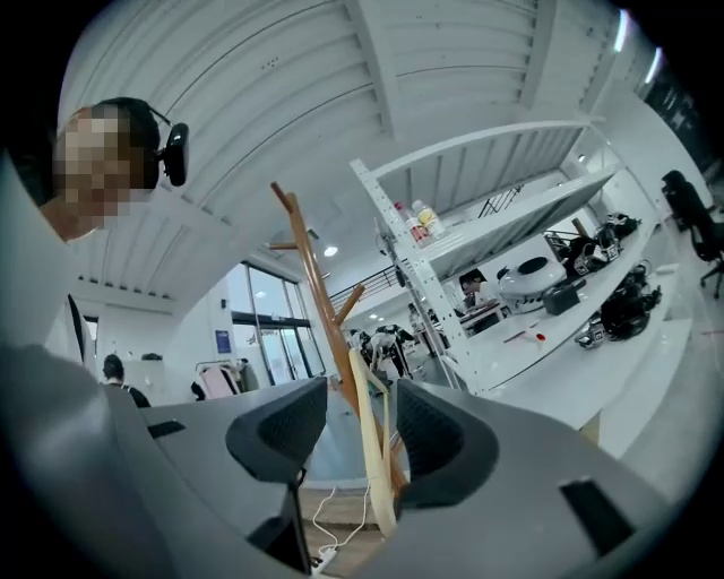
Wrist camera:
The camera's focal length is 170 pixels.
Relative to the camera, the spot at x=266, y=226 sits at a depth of 154.4 cm.
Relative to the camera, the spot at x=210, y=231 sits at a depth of 136.3 cm.
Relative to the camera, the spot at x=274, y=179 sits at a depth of 129.2 cm.
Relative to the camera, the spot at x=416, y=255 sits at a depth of 51.1 cm.
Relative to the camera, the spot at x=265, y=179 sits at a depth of 125.2 cm.
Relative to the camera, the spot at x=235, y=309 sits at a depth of 329.5 cm.
